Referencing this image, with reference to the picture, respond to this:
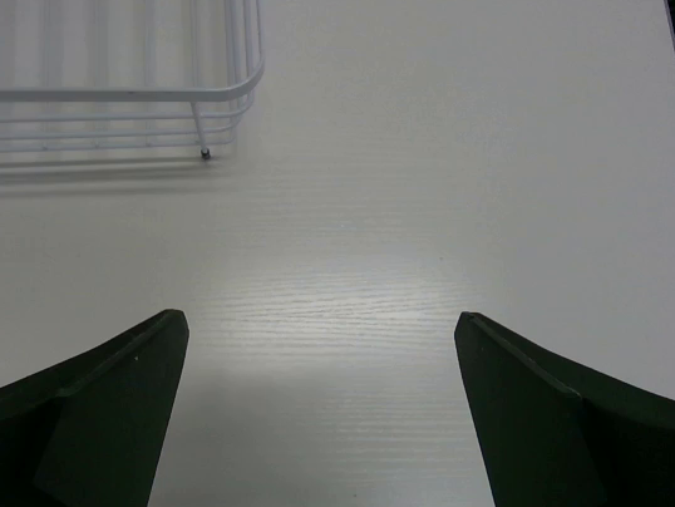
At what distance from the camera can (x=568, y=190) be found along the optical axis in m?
0.363

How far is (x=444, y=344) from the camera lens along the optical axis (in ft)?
1.058

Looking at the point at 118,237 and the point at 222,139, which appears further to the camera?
the point at 222,139

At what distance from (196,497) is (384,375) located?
0.131m

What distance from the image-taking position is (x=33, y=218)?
0.970ft

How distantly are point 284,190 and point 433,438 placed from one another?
7.27 inches

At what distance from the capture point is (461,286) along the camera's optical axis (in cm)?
33.3

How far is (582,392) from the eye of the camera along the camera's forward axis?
85 mm

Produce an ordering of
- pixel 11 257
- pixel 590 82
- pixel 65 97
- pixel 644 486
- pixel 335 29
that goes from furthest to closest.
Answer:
pixel 590 82 > pixel 335 29 > pixel 11 257 > pixel 65 97 > pixel 644 486

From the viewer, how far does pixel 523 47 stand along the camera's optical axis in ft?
1.264

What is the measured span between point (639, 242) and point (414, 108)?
0.192 meters

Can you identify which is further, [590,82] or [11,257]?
[590,82]

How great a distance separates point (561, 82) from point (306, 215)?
0.752 feet

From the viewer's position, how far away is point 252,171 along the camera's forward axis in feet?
1.069

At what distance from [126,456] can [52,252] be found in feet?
0.761

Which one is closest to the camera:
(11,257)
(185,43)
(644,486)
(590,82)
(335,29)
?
(644,486)

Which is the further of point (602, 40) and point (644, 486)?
point (602, 40)

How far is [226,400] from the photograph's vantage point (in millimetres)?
292

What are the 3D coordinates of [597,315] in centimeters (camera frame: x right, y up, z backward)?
(18.1, -4.3, -34.5)

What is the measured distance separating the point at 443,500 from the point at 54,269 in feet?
0.901

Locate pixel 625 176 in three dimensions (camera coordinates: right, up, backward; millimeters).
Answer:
(217, 58, -375)

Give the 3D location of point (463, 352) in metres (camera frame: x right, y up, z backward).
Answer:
(0.036, -0.028, -0.143)

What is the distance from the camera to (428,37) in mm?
372
